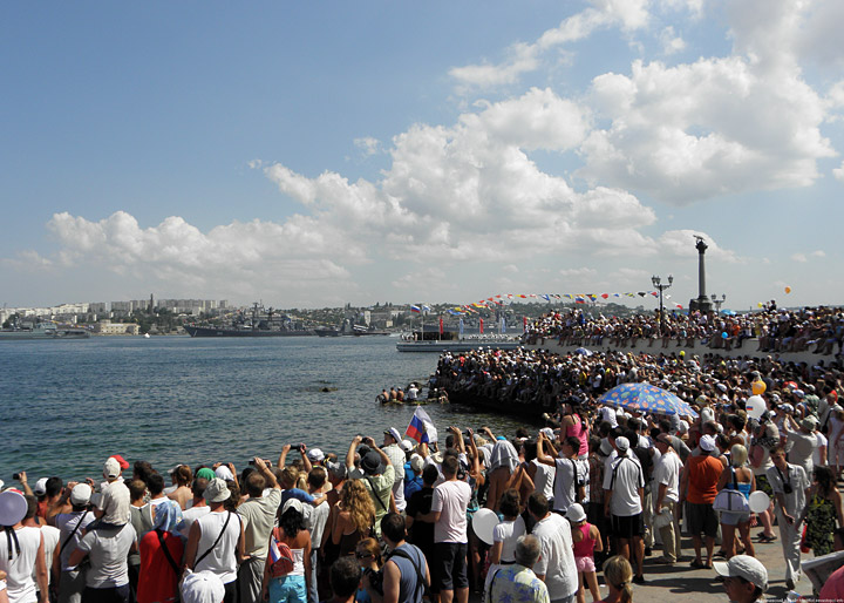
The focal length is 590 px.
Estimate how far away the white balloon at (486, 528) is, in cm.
512.5
